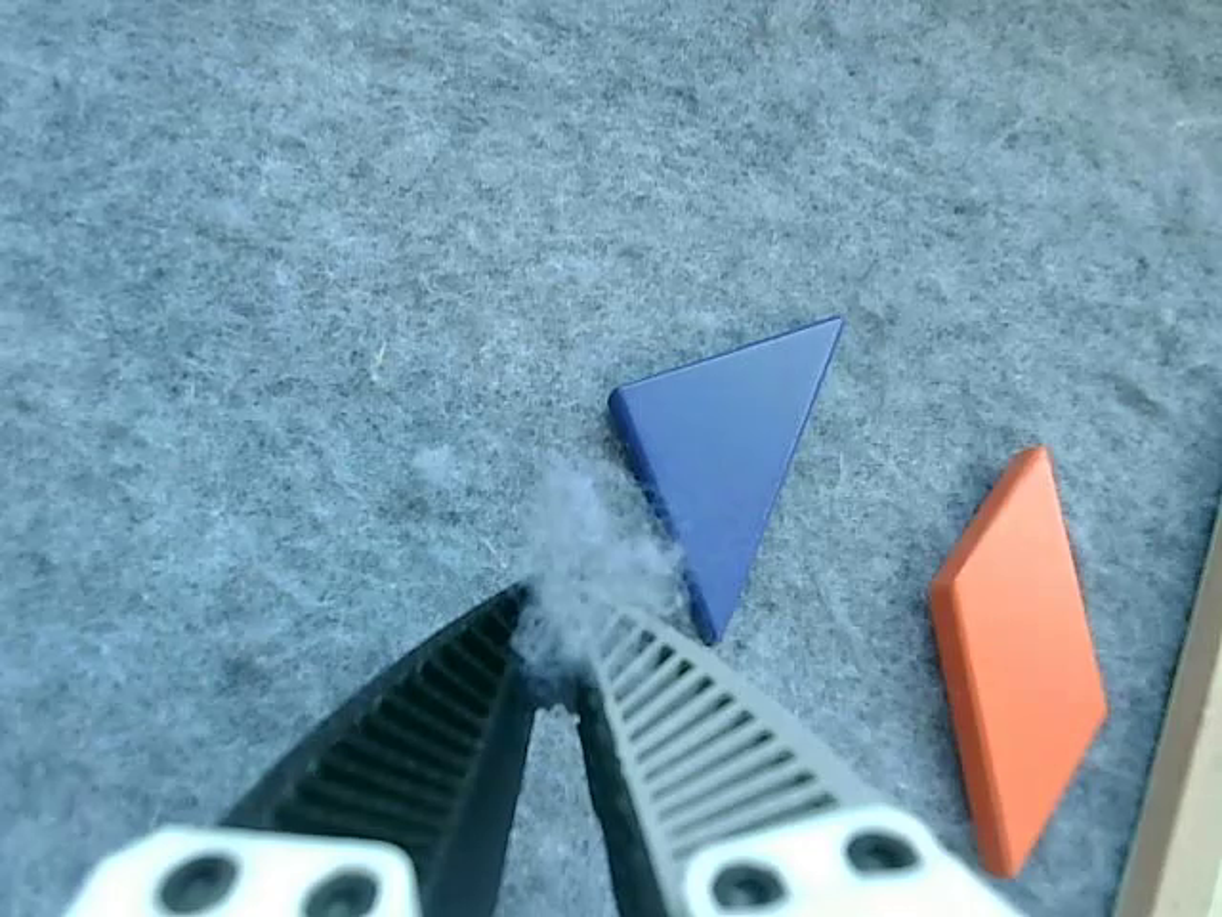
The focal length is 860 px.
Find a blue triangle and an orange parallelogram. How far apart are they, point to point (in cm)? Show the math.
Blue triangle: pixel (711, 428), depth ~ 14.6 cm
Orange parallelogram: pixel (1020, 667), depth ~ 14.4 cm
Gap across the image ~ 6.5 cm
Depth gap = 14.6 - 14.4 = 0.2 cm
Straight-line distance = sqrt(gap across the image**2 + depth gap**2) = sqrt(6.5**2 + 0.2**2) = 6.5 cm
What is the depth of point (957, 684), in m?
0.145
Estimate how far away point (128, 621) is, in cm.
13.4
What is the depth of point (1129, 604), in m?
0.158
